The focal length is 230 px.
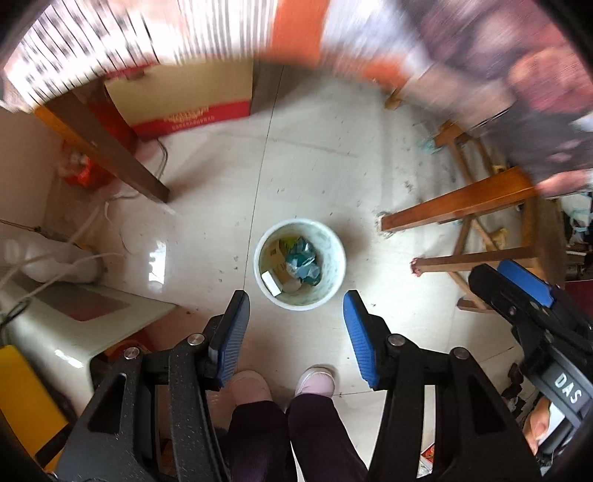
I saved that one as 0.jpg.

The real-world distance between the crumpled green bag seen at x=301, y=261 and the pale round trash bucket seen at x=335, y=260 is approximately 8.4 cm.
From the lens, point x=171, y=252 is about 55.1 cm away.
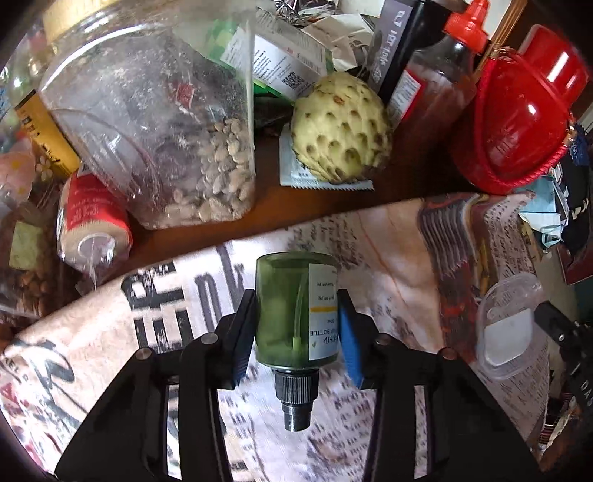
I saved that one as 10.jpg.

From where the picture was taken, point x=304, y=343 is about 8.2 cm away.
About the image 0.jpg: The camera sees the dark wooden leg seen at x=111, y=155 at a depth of 28.4 cm.
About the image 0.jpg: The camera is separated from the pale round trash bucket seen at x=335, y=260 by 47.2 cm.
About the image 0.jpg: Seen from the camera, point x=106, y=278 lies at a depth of 49.6 cm.
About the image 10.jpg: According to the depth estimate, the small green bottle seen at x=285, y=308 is 8.5 cm from the camera.
